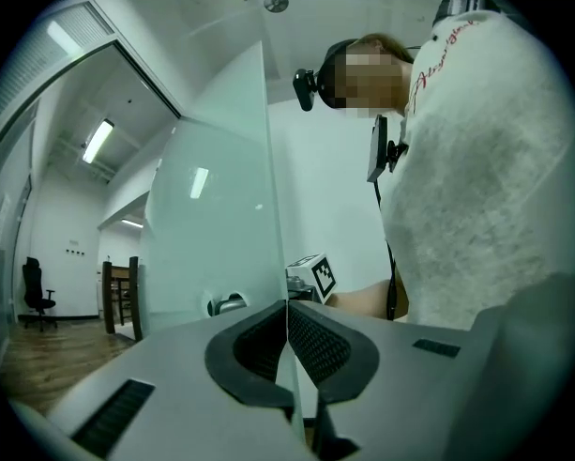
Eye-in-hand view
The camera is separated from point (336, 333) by 6.0 centimetres.
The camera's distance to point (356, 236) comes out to 72.5 centimetres.
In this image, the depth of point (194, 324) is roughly 6.4 centimetres.
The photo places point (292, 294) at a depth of 18.9 centimetres.
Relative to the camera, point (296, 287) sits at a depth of 19.3 centimetres.
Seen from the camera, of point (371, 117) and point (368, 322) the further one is point (371, 117).
